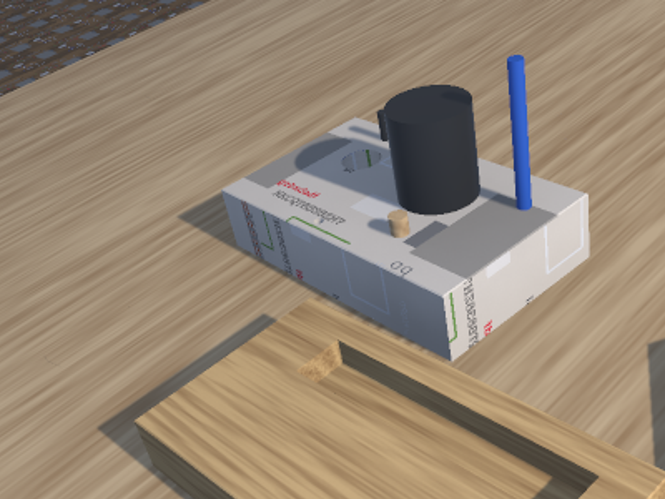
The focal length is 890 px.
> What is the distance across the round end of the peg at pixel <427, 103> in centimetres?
3.2 centimeters
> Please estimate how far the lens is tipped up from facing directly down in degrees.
58°
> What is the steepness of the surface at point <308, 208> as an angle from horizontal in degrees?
0°
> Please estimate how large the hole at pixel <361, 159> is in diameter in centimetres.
1.7 centimeters
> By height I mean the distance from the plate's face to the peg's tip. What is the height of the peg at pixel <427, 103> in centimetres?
3.7 centimeters
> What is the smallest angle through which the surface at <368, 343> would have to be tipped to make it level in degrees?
1°
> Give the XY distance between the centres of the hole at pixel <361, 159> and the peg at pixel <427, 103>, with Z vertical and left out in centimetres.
4.8 centimeters
